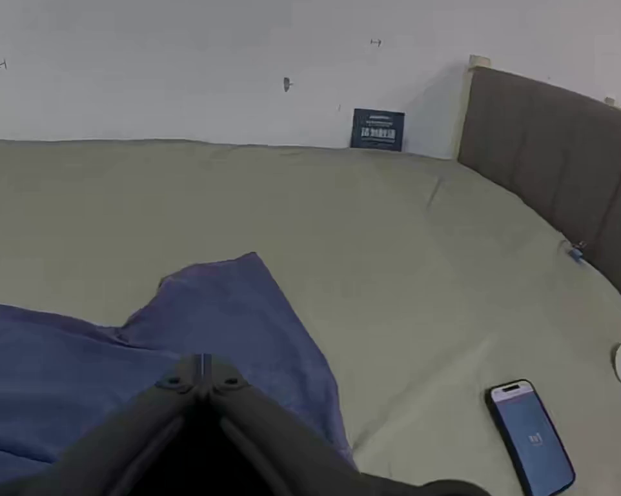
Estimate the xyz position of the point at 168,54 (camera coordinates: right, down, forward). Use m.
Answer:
(-0.403, -0.584, 0.936)

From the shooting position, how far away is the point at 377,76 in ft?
3.556

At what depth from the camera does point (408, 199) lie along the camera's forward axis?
2.637 ft

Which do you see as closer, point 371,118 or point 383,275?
point 383,275

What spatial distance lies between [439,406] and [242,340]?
0.758 feet

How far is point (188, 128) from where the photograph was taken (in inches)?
42.09

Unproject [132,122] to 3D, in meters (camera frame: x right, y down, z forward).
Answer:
(-0.557, -0.402, 1.022)

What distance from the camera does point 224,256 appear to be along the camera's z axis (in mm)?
542

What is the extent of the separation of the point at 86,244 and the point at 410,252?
0.529m

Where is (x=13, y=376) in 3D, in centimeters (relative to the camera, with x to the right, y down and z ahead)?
(-28.8, 14.7, 27.6)

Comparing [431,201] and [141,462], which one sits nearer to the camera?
[141,462]

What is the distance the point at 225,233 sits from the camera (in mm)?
595

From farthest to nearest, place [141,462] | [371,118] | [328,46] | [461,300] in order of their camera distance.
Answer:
[371,118] → [328,46] → [461,300] → [141,462]

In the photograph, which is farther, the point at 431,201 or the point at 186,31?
the point at 186,31

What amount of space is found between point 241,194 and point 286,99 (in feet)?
1.609

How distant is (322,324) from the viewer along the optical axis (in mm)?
454

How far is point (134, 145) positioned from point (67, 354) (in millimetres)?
798

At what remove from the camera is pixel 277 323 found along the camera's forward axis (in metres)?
0.431

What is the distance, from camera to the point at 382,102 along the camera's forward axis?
113.0cm

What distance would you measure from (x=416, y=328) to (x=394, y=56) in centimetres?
91.9

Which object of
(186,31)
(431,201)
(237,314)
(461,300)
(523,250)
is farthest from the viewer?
(186,31)

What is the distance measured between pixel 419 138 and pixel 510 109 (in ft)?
1.280

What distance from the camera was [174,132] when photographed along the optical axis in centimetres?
106.6
